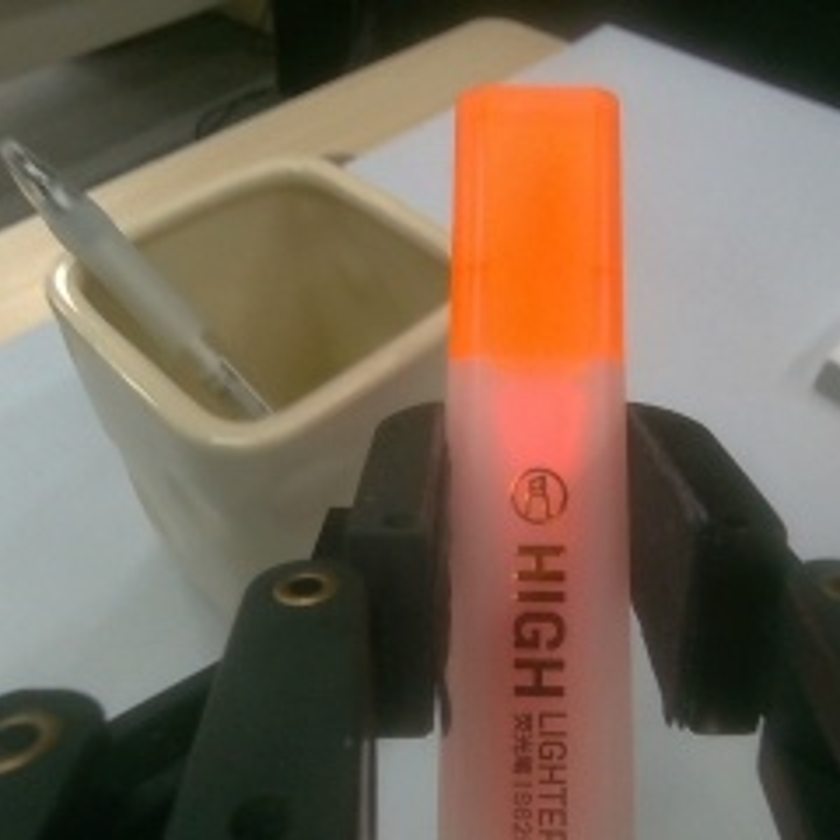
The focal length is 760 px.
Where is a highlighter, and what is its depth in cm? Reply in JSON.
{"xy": [537, 705], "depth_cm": 7.7}
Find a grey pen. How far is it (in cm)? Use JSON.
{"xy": [78, 218], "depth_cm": 16.3}
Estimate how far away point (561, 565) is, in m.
0.08
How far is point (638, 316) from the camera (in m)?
0.33
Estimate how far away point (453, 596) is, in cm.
8.0
